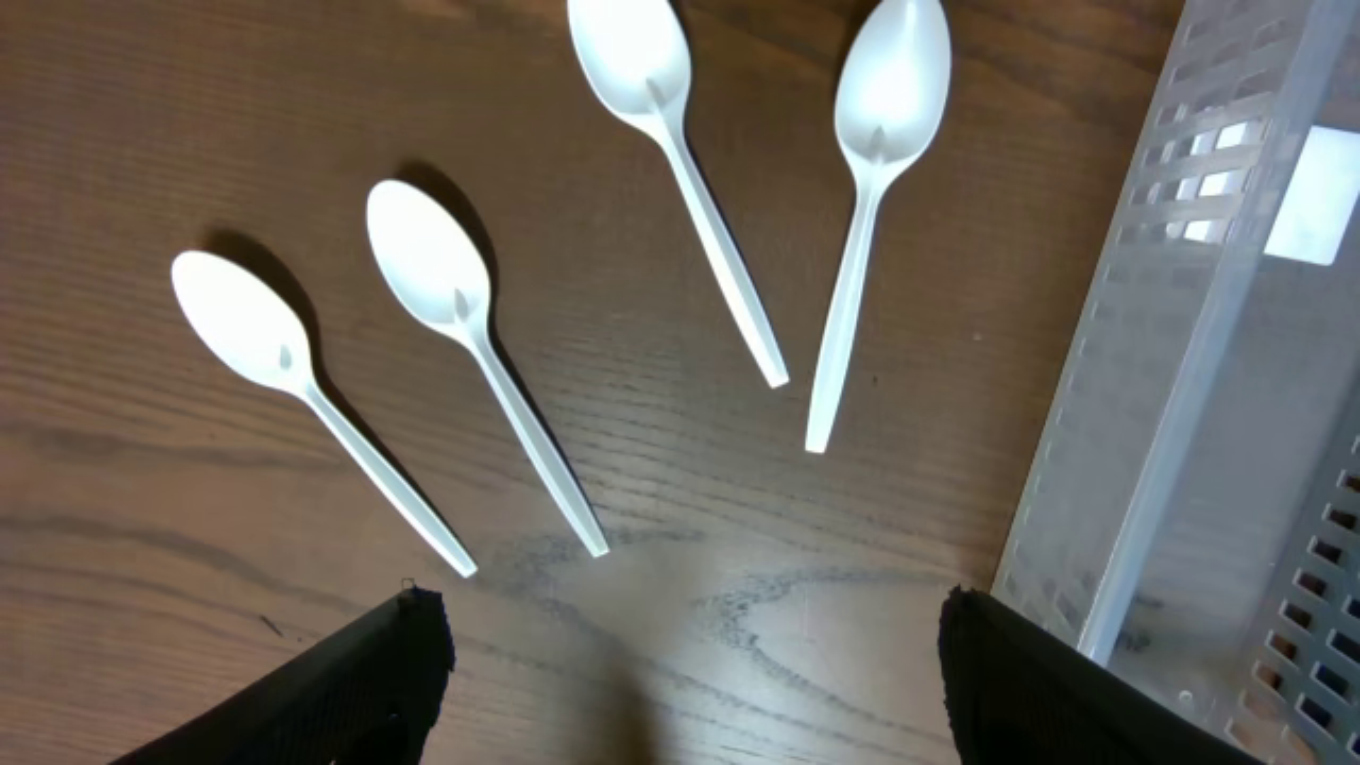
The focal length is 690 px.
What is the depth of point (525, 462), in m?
0.285
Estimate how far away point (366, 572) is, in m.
0.300
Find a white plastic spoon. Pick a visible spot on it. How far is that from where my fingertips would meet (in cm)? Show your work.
Where the fingertips would meet: at (678, 628), depth ~ 9.5 cm
White plastic spoon: at (243, 319), depth ~ 27.0 cm
Forward = object depth - fingertip depth = 27.0 - 9.5 = 17.5 cm
Right of the fingertips ~ -17.3 cm
Down from the fingertips ~ -5.9 cm
Distance = sqrt(forward**2 + right**2 + down**2) = sqrt(17.5**2 + (-17.3)**2 + (-5.9)**2) = 25.3 cm
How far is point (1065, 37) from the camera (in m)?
0.241
